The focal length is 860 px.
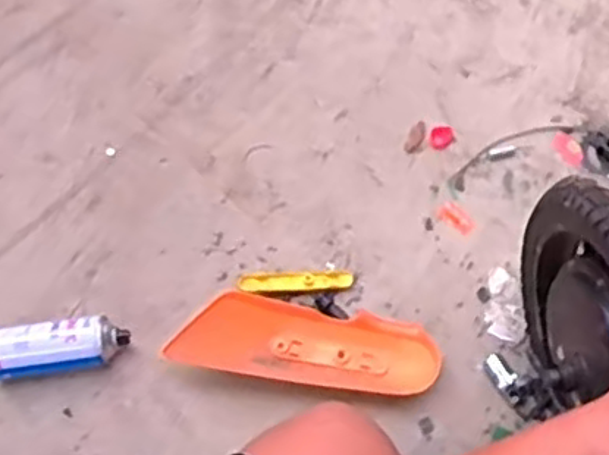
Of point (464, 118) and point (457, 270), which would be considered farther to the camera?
point (464, 118)

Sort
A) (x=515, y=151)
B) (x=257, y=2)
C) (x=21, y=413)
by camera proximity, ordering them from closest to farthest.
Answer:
(x=21, y=413)
(x=515, y=151)
(x=257, y=2)

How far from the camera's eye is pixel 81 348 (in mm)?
1110

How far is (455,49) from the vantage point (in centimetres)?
136.6

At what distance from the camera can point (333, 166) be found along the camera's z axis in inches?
50.18

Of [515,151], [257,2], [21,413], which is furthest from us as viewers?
[257,2]

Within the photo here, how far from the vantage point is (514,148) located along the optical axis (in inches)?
50.43

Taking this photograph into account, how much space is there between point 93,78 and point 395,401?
68.1cm

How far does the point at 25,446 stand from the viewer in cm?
111.4

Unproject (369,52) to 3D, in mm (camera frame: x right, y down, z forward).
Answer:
(103, -274, 1366)

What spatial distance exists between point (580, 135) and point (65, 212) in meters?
0.766

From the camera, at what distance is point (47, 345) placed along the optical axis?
1112mm

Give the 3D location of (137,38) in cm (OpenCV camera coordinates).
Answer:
(-26.2, -29.5, 139.9)

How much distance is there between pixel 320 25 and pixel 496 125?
1.081ft

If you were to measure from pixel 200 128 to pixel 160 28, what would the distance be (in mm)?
196

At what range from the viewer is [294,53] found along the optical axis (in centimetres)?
137.3

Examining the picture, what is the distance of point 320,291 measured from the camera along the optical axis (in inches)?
46.30

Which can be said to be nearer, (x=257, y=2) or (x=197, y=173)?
(x=197, y=173)

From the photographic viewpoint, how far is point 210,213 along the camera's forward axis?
1.248m

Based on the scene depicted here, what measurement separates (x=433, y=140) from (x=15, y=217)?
2.032 feet

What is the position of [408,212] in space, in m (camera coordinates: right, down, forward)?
(0.151, -0.022, 1.234)

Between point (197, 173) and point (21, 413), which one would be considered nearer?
point (21, 413)

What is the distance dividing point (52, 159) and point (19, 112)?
98mm
